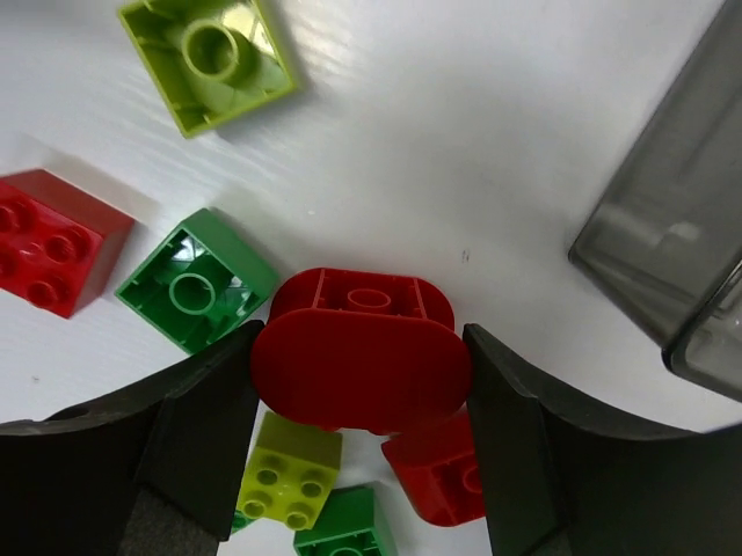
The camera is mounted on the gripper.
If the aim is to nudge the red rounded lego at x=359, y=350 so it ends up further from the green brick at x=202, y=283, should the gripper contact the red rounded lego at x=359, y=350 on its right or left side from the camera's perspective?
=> left
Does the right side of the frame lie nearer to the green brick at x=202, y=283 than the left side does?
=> no
